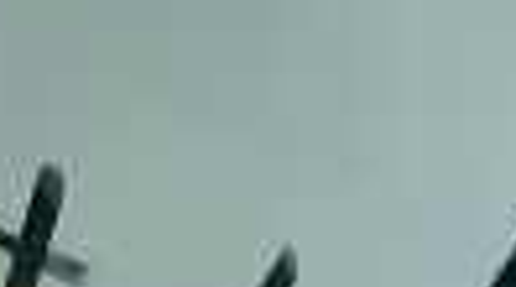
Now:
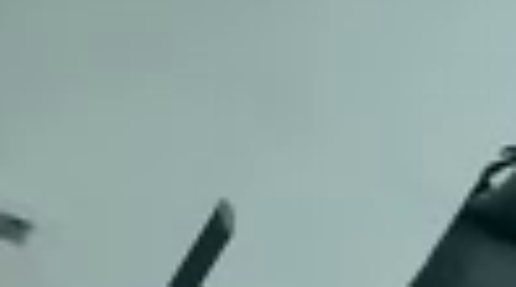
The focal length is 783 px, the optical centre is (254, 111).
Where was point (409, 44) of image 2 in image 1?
[457, 102]
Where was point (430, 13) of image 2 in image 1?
[478, 72]
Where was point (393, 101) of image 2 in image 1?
[441, 158]
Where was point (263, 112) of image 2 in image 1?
[315, 165]
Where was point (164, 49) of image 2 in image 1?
[222, 102]
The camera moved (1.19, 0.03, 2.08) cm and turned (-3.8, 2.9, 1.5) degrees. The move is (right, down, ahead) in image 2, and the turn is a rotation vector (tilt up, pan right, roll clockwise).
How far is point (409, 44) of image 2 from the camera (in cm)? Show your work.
Match in image 1: (457, 102)
Lens distortion: small
With the camera's turn undone = (457, 102) rotated by (3.8, -2.9, -1.5) degrees = (415, 46)
Disparity in x = 415 − 409 = 6 px, too small to triangulate
Depth by eye ≈ 79.2 cm
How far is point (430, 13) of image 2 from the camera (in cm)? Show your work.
Match in image 1: (478, 72)
Lens distortion: small
With the camera's turn undone = (478, 72) rotated by (3.8, -2.9, -1.5) degrees = (435, 15)
Disparity in x = 435 − 430 = 5 px, too small to triangulate
Depth by eye ≈ 78.9 cm
